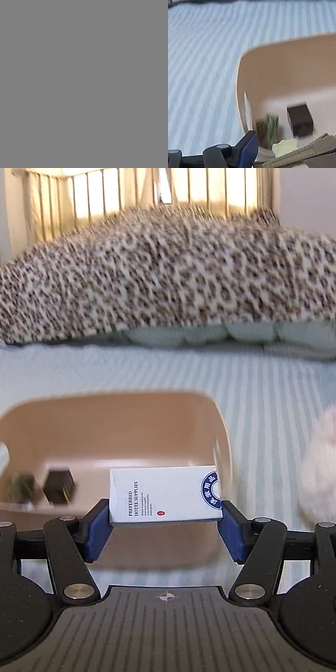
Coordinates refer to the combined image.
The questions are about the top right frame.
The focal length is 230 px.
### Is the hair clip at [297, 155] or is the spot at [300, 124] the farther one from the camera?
The spot at [300, 124].

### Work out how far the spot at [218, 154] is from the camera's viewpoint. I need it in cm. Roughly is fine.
Somewhere near 10 centimetres.

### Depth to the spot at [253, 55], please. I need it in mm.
Roughly 352 millimetres from the viewpoint.

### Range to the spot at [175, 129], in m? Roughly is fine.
It's 0.39 metres away.

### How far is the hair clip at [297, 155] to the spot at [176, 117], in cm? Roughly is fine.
About 33 centimetres.

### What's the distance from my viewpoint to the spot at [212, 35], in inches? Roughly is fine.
Estimated at 25 inches.

